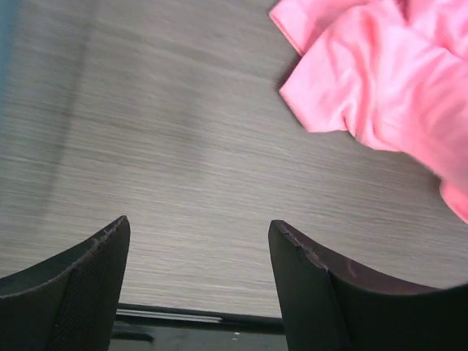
<question>How much do the fingers need to go left or right to get in line with the pink cloth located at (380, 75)? [millimeters] Format: JSON Count right as positive.</question>
<answer>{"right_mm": 143}</answer>
<question>What's the camera's distance to the pink cloth? [millimeters] Format: JSON</question>
<answer>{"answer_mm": 255}</answer>
